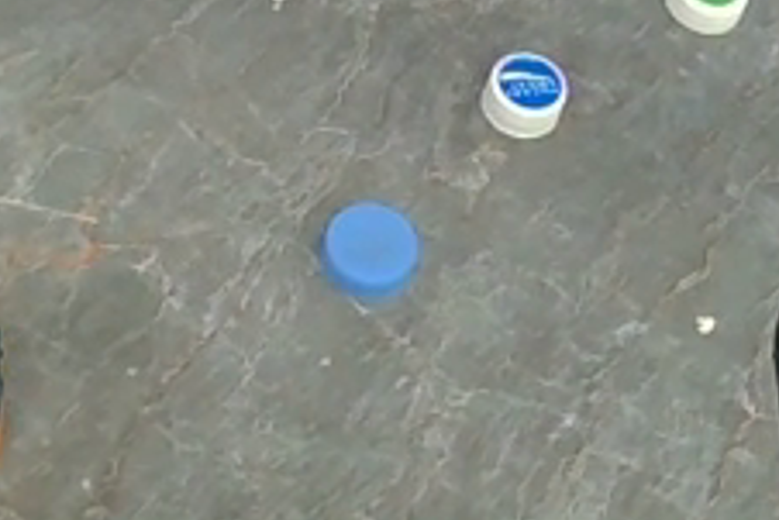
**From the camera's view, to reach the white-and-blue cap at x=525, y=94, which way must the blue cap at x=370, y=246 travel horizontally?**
right

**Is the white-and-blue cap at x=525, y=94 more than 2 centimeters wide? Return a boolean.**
true

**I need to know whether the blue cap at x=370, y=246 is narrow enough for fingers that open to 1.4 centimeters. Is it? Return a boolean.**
false

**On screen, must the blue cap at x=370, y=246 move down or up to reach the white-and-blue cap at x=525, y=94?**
up

